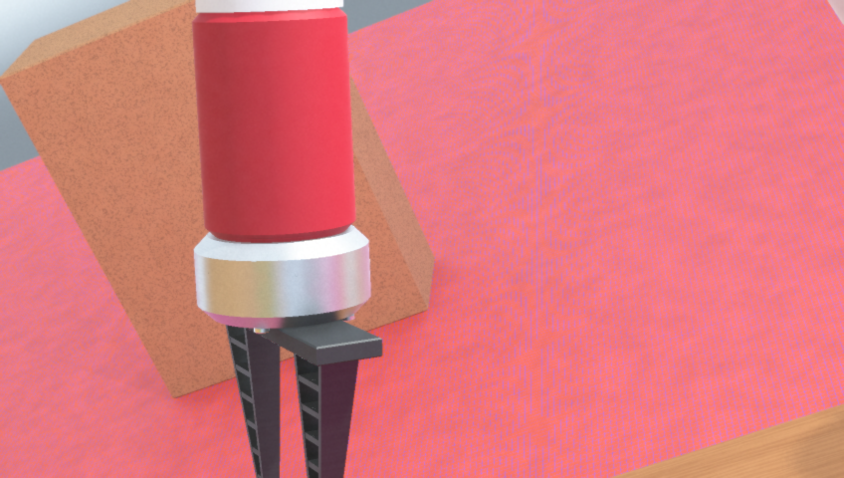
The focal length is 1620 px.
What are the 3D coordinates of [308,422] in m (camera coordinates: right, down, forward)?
(-0.036, 0.059, 0.518)

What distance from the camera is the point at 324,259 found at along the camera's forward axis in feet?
1.66

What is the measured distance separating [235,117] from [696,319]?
89.94 inches

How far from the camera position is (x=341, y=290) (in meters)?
0.51

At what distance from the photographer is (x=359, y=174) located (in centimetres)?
307.4

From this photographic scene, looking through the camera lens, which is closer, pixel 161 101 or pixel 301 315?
pixel 301 315

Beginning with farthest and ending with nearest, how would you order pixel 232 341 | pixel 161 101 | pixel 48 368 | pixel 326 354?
pixel 48 368
pixel 161 101
pixel 232 341
pixel 326 354

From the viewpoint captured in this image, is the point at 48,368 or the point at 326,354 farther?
the point at 48,368

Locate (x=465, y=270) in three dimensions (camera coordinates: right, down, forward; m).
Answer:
(0.088, 0.064, 3.289)

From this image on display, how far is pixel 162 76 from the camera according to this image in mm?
3017

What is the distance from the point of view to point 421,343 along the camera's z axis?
10.075ft

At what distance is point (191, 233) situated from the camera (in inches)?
123.98

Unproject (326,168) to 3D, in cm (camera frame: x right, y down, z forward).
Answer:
(-3.0, -2.2, 50.9)

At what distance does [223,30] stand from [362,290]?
0.09m

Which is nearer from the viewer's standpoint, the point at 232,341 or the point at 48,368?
the point at 232,341

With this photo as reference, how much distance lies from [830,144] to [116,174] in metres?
1.37

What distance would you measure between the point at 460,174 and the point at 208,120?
3287 mm

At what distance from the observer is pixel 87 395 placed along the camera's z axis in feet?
11.55

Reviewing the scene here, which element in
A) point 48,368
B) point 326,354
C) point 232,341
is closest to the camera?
point 326,354

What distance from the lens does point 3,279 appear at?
453.7cm

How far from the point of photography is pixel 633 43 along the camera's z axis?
412.1cm

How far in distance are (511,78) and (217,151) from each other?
12.474 ft

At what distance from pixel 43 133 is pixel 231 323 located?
104.73 inches
